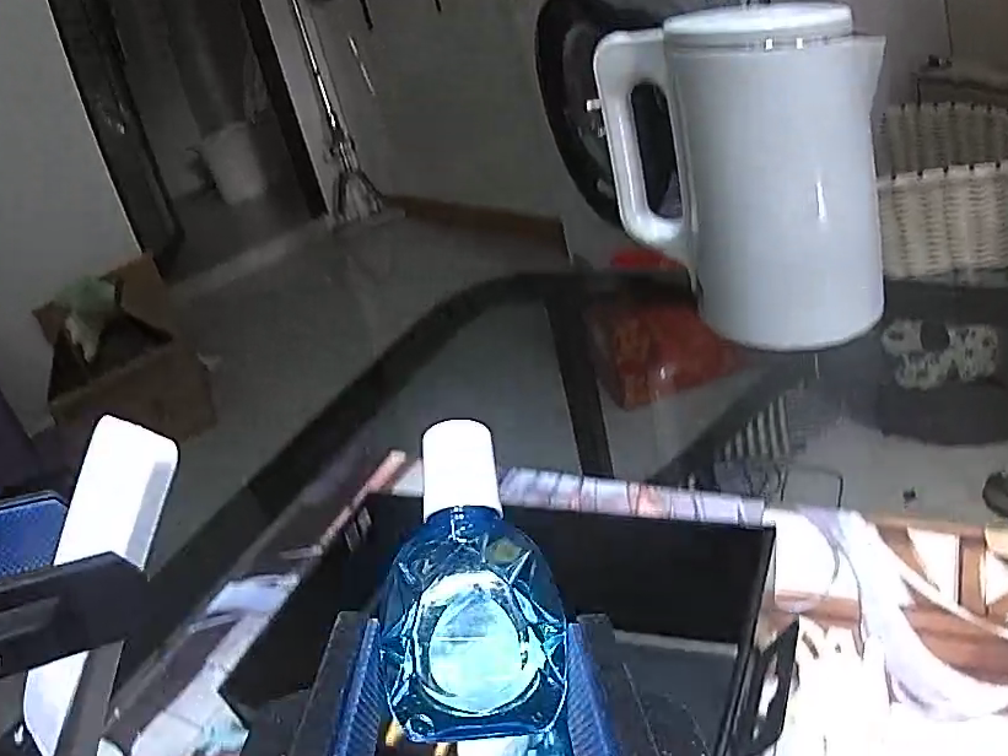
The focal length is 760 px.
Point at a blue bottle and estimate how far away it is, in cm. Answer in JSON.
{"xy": [473, 613], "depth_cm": 11.7}
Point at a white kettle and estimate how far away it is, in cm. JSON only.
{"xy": [774, 92], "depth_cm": 39.3}
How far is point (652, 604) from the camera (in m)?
0.301
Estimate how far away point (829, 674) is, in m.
0.273
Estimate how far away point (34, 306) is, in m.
1.596
